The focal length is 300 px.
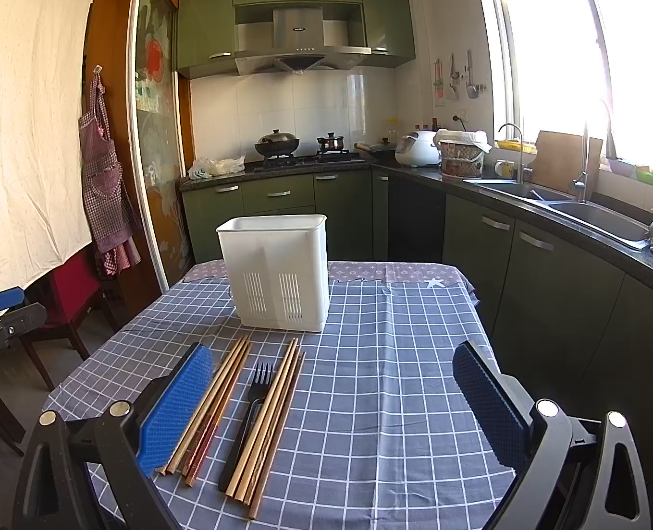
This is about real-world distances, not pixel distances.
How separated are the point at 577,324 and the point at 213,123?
2494 millimetres

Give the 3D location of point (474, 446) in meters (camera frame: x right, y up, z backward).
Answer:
(0.143, -0.176, -0.220)

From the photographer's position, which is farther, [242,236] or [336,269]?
[336,269]

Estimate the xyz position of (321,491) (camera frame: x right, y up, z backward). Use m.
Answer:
(-0.005, -0.196, -0.200)

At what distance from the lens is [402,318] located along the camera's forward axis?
0.434 m

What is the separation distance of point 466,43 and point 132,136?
1944 mm

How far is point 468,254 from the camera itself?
102.4cm

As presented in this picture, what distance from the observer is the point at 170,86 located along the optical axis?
59.33 inches

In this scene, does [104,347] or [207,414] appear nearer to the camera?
[207,414]

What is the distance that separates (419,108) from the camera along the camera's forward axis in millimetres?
1962

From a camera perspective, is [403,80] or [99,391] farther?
[403,80]

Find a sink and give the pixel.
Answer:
(596, 218)

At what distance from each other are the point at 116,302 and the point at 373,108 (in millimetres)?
2408

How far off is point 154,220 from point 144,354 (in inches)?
45.69

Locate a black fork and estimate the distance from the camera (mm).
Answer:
(250, 415), 280 mm

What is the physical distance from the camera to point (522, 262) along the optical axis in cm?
73.9

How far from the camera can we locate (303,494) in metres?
0.198

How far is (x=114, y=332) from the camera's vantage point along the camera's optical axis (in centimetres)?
143.2

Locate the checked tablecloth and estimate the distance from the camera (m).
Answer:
(404, 381), 0.318 m

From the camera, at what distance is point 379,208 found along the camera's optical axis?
190.2cm

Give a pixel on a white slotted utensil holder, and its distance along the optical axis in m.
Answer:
[277, 273], 0.383 m
